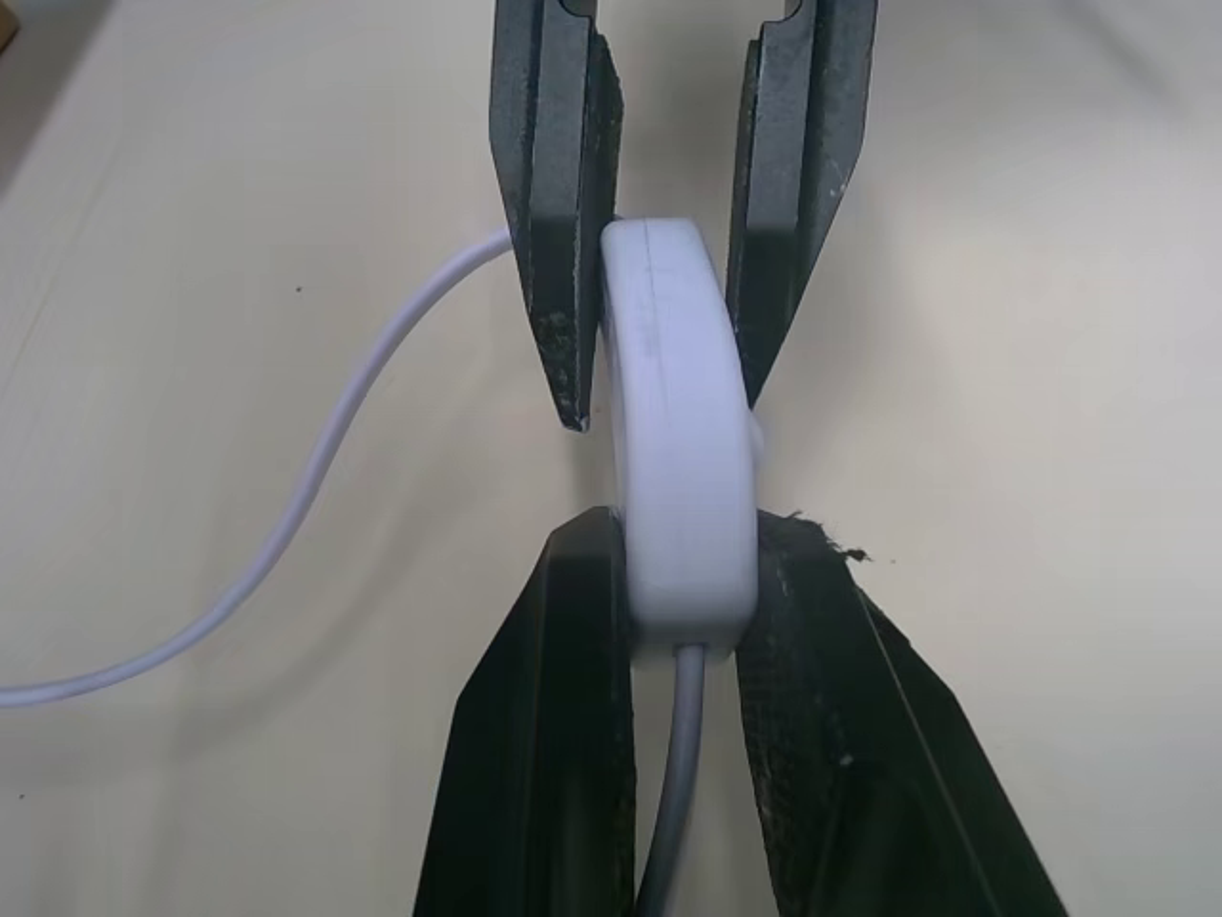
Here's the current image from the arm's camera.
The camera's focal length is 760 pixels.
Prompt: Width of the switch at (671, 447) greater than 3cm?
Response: Nope.

